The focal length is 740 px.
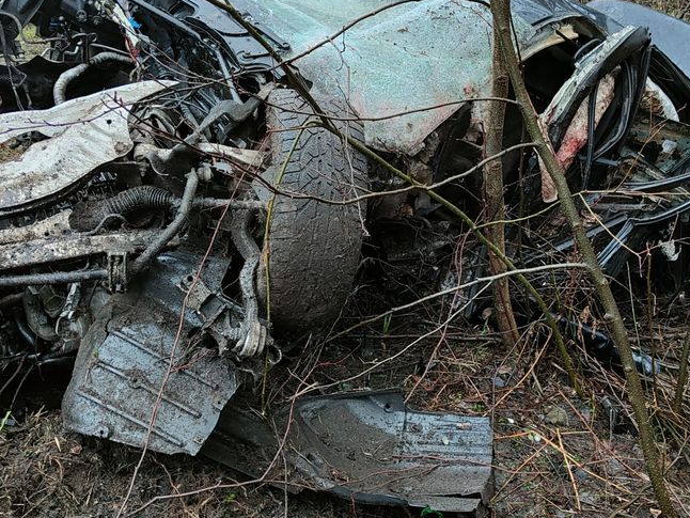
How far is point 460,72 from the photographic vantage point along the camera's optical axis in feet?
9.80

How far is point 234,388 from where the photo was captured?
7.76 feet

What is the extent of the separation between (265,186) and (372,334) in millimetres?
936

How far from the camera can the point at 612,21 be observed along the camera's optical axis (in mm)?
3998

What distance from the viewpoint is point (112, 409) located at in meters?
2.31

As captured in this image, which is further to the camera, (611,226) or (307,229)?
(611,226)

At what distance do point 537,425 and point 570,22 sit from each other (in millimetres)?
1735

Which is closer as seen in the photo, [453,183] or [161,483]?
[161,483]

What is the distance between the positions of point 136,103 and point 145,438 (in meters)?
1.13

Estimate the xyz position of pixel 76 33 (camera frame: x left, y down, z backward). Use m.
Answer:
(1.31, -1.11, -3.68)

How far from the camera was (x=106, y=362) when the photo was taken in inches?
92.6

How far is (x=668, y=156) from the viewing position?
3.60 m

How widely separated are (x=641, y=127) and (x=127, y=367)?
9.34 ft

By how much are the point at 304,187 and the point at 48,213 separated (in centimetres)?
85

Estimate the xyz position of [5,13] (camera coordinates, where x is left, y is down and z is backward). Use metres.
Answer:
(1.63, -1.19, -3.65)

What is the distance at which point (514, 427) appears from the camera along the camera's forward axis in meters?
2.72

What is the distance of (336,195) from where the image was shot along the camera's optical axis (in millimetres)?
2439

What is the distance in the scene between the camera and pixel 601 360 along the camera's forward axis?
3.01 metres

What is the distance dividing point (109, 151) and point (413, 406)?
4.60 ft

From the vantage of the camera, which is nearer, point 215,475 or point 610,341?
point 215,475

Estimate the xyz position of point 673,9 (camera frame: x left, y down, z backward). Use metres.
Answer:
(-2.96, -2.25, -6.32)
